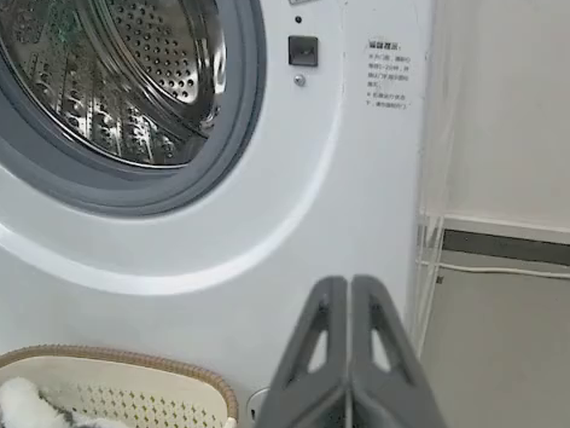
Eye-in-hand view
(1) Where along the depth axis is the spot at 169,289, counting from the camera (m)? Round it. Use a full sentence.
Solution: The spot at 169,289 is at a depth of 0.59 meters.
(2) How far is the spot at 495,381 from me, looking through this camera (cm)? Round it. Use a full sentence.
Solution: The z-distance from the camera to the spot at 495,381 is 79 centimeters.
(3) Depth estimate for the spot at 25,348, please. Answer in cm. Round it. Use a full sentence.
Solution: From the viewpoint of this photo, the spot at 25,348 is 66 centimeters away.
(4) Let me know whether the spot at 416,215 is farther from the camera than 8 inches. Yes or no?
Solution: yes
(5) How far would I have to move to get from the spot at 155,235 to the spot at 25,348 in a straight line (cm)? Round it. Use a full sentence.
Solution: The actual distance between the spot at 155,235 and the spot at 25,348 is close to 22 centimeters.
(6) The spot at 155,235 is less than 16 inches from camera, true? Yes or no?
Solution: no
